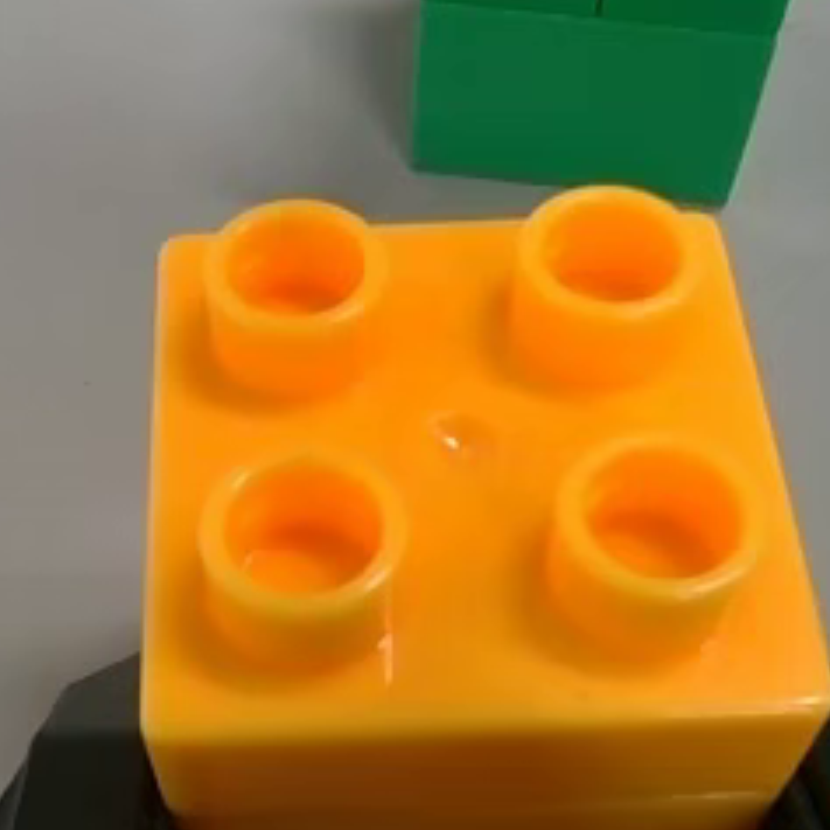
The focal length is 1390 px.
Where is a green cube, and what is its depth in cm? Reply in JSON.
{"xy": [530, 96], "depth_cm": 12.9}
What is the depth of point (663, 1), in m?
0.120
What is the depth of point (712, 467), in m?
0.069
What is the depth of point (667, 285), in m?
0.078
